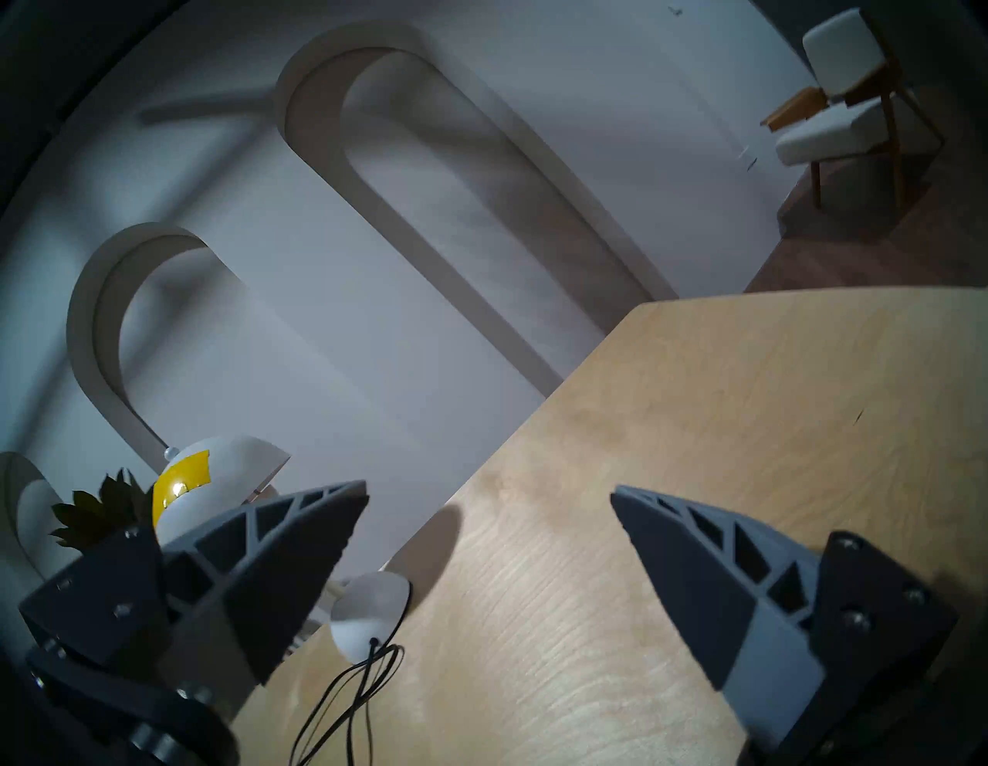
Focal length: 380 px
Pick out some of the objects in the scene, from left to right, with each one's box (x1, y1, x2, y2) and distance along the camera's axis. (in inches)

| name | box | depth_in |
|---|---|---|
| white desk lamp | [152, 436, 411, 664] | 13.2 |
| black cable | [288, 641, 405, 766] | 14.2 |

